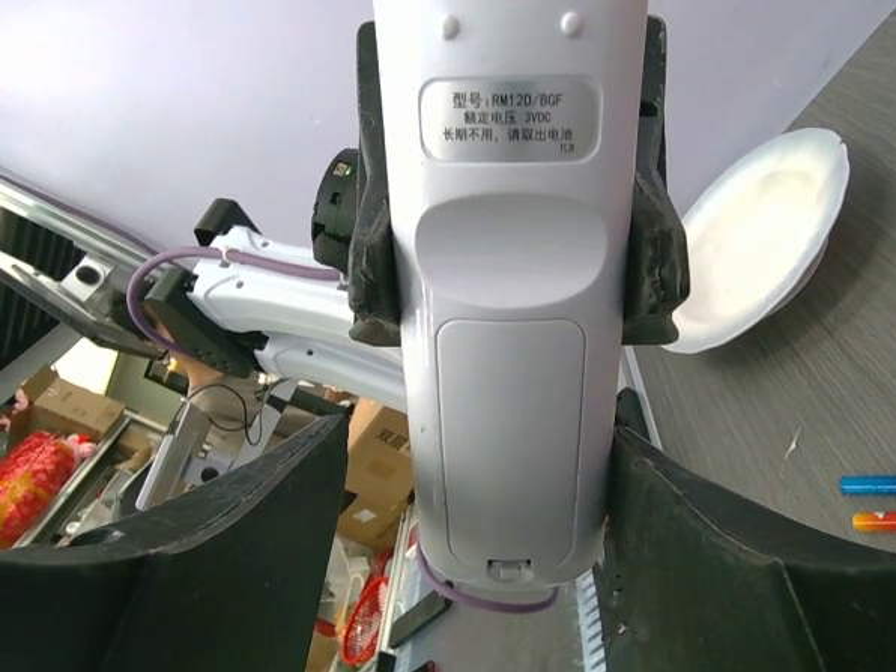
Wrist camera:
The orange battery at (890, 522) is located 0.266 m from the end effector's fingertips.
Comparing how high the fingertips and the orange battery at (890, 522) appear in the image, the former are higher.
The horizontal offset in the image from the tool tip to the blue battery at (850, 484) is 0.207 m to the right.
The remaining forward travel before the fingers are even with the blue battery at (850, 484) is 0.075 m.
